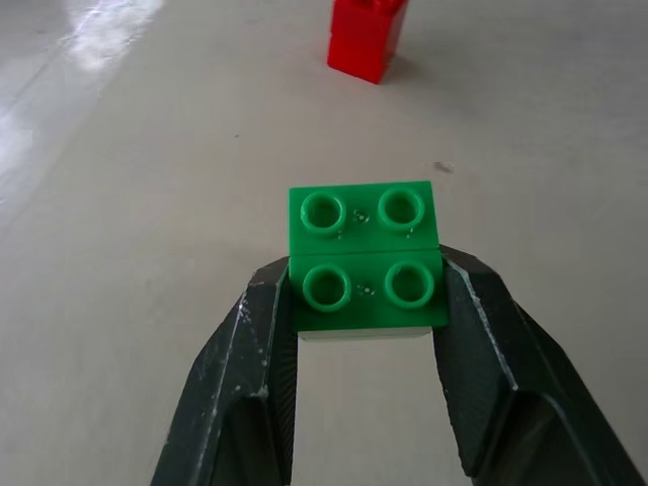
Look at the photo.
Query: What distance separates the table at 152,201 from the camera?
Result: 16.5 cm or so.
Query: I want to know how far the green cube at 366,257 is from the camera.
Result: 8.6 cm, roughly.
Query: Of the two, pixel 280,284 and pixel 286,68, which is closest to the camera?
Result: Pixel 280,284 is closer.
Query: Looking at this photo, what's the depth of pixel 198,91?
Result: Maybe 19.7 cm.
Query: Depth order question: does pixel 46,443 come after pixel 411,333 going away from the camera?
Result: Yes
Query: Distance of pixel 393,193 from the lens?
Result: Depth: 8.7 cm.
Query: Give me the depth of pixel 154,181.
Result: Roughly 17.0 cm.
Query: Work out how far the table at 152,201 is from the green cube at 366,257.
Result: It comes to 11.4 cm.
